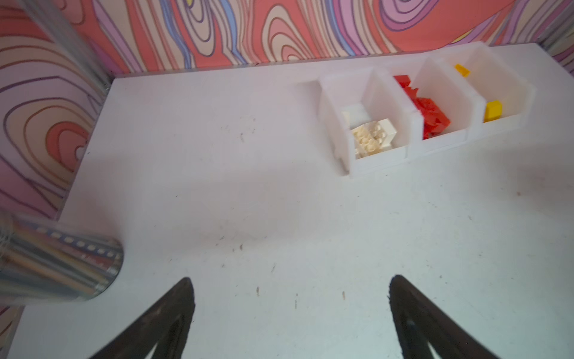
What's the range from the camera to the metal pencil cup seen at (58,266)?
0.230 metres
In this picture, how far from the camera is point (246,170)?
0.376 metres
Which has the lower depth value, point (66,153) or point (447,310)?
Point (447,310)
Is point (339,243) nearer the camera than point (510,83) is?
Yes
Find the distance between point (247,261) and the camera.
0.307 metres
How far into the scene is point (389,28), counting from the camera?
0.509 metres
